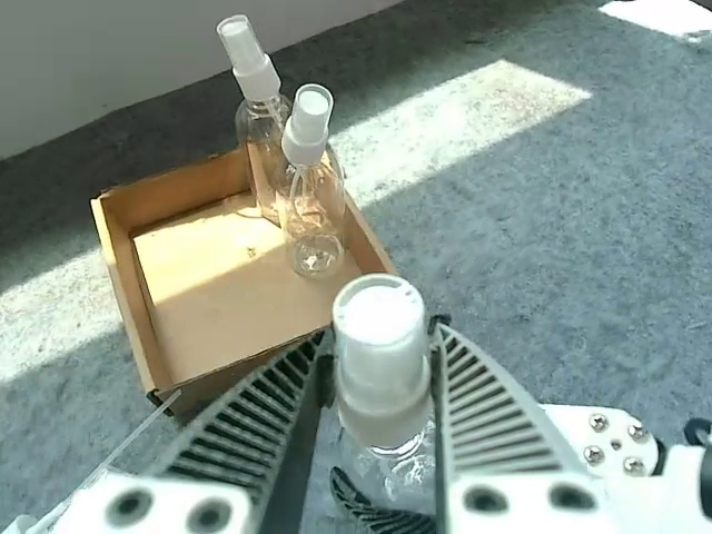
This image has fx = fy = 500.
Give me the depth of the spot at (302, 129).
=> Approximately 24.2 cm.
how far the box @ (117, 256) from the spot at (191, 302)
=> My estimate is 5.3 cm.
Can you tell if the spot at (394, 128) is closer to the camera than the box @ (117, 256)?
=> No
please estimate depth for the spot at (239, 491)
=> 8.0 cm, roughly.
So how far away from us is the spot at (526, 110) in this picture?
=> Somewhere near 43.8 cm.
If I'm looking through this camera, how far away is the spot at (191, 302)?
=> 33.3 cm.
